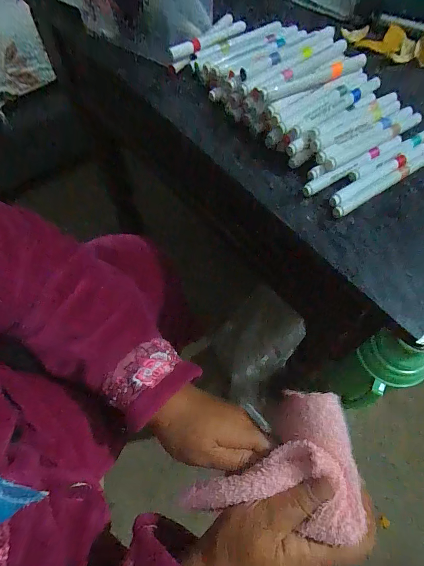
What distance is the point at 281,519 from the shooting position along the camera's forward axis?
18.3 cm

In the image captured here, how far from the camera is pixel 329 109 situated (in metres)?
0.334

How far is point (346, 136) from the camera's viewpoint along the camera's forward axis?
0.325 meters

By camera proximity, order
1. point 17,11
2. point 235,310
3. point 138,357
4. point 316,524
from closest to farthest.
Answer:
point 316,524
point 138,357
point 235,310
point 17,11

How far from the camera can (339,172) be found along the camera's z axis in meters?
0.317

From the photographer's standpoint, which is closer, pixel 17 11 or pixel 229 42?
pixel 229 42

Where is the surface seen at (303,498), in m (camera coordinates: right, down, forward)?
(0.066, 0.155, 0.187)

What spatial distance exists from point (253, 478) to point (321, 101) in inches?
14.24

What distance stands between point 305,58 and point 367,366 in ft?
1.474

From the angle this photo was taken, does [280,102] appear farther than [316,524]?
Yes

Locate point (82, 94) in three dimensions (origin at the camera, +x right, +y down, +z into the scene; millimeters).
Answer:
(-227, -325, 656)

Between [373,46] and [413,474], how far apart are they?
899 millimetres

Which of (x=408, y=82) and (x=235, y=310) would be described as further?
(x=235, y=310)

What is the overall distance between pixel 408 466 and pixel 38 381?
0.881 m

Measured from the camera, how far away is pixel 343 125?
330mm

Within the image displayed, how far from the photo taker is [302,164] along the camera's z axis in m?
0.323

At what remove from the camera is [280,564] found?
0.172m

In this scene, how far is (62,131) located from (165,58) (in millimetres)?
667

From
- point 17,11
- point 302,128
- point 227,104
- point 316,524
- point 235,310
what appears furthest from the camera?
point 17,11

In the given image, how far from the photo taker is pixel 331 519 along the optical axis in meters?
0.173

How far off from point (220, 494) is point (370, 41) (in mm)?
579

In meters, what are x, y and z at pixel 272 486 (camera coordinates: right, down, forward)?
(0.046, 0.154, 0.201)

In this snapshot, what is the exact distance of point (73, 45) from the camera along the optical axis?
57.7 cm
